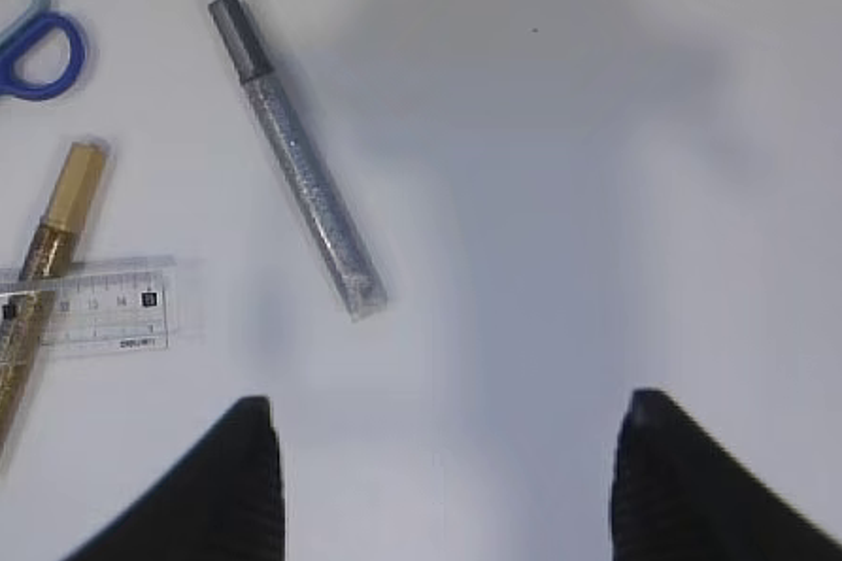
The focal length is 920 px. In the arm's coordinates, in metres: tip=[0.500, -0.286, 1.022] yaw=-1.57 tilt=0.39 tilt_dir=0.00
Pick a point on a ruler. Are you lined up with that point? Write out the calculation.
Ruler: pixel (112, 308)
Going straight down, the gripper lands at: (432, 268)
Gap right in the picture ≈ -0.116 m
Gap up in the picture ≈ -0.014 m
Picture right, in the arm's axes = (cos(yaw), sin(yaw)) = (cos(-1.57), sin(-1.57)) = (0.001, -1.000)
Picture up, in the arm's axes = (-sin(yaw), cos(yaw)) = (1.000, 0.001)
Move = gap right · picture right + gap up · picture up = -0.116 · (0.001, -1.000) + (-0.014) · (1.000, 0.001) = (-0.014, 0.116) m
Target = tip + move = (0.500, -0.286) + (-0.014, 0.116) = (0.486, -0.170) m
Length of the move = √((-0.014)² + 0.116²) = 0.117 m
Lined up (within 0.02 m)? 0.117 ≥ 0.02, so no
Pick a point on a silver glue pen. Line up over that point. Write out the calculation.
Silver glue pen: pixel (318, 195)
Going straight down, the gripper lands at: (432, 268)
Gap right in the picture ≈ -0.042 m
Gap up in the picture ≈ 0.028 m
Picture right, in the arm's axes = (cos(yaw), sin(yaw)) = (cos(-1.57), sin(-1.57)) = (0.001, -1.000)
Picture up, in the arm's axes = (-sin(yaw), cos(yaw)) = (1.000, 0.001)
Move = gap right · picture right + gap up · picture up = -0.042 · (0.001, -1.000) + 0.028 · (1.000, 0.001) = (0.028, 0.042) m
Target = tip + move = (0.500, -0.286) + (0.028, 0.042) = (0.528, -0.244) m
Length of the move = √(0.028² + 0.042²) = 0.050 m
Lined up before moving (within 0.02 m)? 0.050 ≥ 0.02, so no
